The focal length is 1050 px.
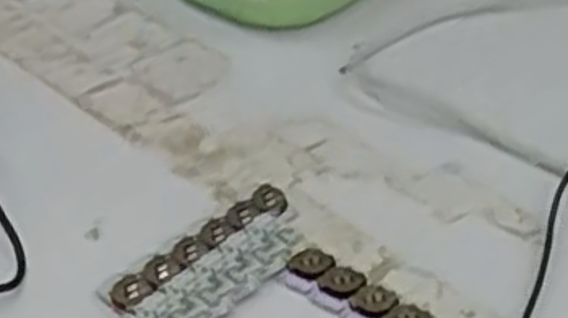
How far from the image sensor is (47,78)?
2.081 feet

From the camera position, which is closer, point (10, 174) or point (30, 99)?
point (10, 174)

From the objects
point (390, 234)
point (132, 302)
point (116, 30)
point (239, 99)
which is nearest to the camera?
point (132, 302)

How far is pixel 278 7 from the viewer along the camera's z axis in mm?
682

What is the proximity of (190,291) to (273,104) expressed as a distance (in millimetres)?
164

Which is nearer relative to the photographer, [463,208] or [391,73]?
[463,208]

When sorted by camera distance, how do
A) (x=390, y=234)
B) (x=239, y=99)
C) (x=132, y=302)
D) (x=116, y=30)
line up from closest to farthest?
(x=132, y=302)
(x=390, y=234)
(x=239, y=99)
(x=116, y=30)

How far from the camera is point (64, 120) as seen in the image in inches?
23.18

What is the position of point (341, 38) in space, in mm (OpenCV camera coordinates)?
(36, -76, 666)

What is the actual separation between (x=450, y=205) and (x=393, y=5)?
20.0cm

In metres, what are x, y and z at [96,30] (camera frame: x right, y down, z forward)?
(-0.120, -0.083, 0.673)

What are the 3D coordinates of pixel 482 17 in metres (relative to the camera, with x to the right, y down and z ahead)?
(0.129, -0.092, 0.684)

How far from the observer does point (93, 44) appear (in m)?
0.660

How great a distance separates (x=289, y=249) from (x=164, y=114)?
14.0 centimetres

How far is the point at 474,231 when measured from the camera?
52.3 centimetres

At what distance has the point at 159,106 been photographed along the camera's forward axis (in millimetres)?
603

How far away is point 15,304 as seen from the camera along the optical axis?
46.8 centimetres

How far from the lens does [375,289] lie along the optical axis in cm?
47.6

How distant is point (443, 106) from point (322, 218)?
13.7 cm

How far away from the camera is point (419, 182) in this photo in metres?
0.554

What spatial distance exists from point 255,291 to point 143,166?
11.3 centimetres

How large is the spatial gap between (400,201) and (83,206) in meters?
0.160

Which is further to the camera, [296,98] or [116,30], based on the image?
[116,30]
